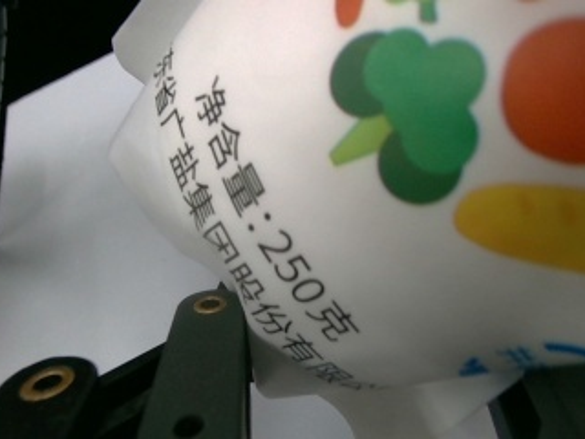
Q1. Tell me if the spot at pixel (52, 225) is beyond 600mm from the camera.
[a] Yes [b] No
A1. [b] No

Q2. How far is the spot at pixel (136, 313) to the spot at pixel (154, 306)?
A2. 9mm

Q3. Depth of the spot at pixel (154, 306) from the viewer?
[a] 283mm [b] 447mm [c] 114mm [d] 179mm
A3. [d] 179mm

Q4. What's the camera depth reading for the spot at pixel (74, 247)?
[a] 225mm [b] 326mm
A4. [a] 225mm

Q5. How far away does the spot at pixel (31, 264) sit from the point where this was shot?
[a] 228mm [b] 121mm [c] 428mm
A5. [a] 228mm

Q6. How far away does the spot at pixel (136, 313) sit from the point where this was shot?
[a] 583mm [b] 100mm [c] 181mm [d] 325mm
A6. [c] 181mm

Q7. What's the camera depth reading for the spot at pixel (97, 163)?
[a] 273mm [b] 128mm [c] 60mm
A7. [a] 273mm

